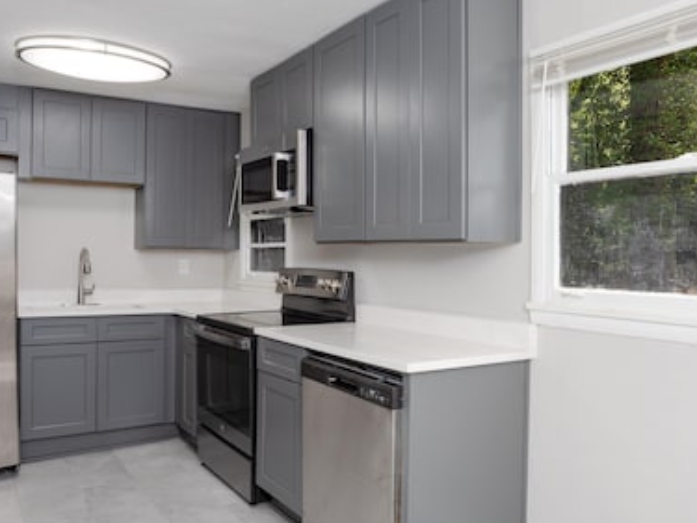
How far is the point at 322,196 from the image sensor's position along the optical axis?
3125 millimetres

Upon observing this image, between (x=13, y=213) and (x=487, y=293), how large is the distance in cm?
259

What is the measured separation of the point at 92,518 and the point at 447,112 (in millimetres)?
2446

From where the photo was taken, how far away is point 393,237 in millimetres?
2661

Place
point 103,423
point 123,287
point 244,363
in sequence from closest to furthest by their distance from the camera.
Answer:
1. point 244,363
2. point 103,423
3. point 123,287

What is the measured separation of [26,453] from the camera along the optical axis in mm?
3628

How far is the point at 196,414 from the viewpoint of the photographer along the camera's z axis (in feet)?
12.1

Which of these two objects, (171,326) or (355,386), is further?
(171,326)

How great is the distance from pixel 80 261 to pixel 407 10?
9.78 feet

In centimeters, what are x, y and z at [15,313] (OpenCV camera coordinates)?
(-190, 30, 339)

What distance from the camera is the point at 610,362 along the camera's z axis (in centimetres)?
216

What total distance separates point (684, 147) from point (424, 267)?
3.93ft

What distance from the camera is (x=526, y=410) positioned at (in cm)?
243

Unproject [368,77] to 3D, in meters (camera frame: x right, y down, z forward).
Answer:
(0.09, -0.82, 2.80)

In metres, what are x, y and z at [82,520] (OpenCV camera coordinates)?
(-1.27, 1.23, 2.80)

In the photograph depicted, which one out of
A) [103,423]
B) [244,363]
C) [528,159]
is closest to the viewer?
[528,159]

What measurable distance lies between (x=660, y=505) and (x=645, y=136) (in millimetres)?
1225

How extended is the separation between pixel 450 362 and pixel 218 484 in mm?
1811

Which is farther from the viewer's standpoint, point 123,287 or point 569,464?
point 123,287

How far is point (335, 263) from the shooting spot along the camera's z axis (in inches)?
142

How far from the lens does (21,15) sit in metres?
2.80

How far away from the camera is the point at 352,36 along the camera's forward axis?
9.54ft

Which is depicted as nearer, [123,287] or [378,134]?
[378,134]
